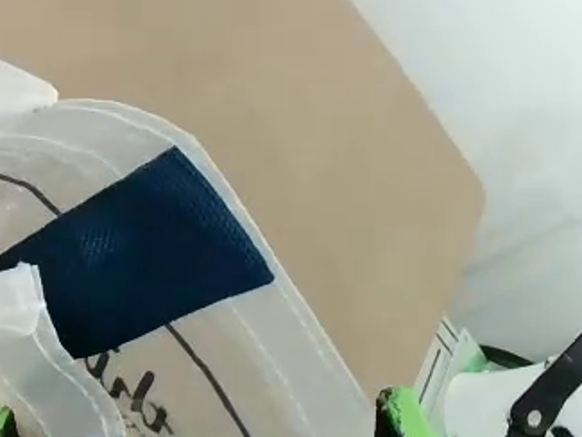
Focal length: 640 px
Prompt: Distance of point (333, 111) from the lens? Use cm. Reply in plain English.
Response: From the viewpoint of this photo, point (333, 111) is 67.4 cm away.

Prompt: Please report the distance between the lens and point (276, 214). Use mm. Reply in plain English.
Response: Looking through the camera, point (276, 214) is about 557 mm away.

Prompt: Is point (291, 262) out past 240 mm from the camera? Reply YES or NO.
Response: YES

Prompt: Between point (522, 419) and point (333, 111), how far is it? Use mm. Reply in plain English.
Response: The direct distance between point (333, 111) and point (522, 419) works out to 528 mm.

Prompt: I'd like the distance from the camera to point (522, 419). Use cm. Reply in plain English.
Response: Point (522, 419) is at a depth of 17.5 cm.

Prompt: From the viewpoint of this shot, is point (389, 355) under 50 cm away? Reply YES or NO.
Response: NO

